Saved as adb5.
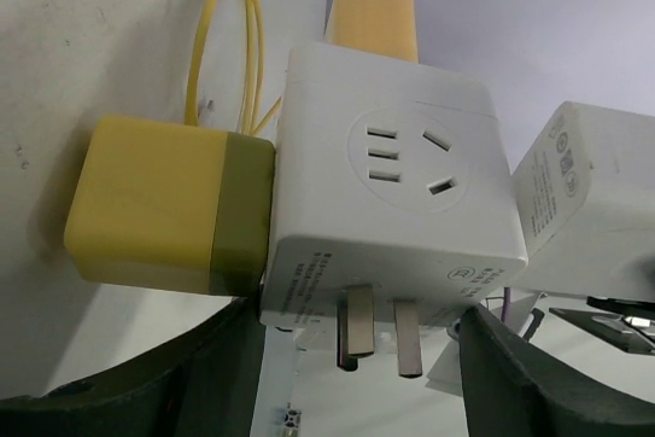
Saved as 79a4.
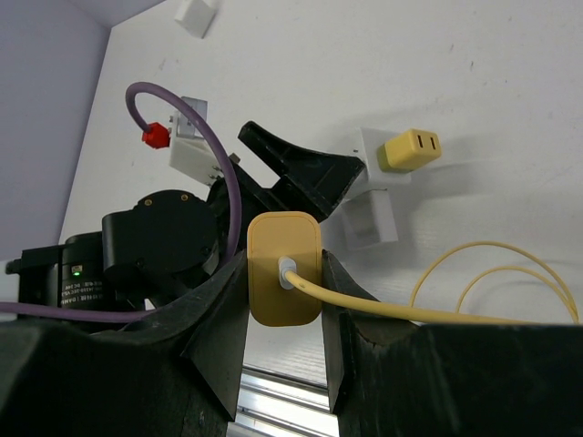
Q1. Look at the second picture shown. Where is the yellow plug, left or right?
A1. Right

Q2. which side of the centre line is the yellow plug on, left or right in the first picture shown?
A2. Left

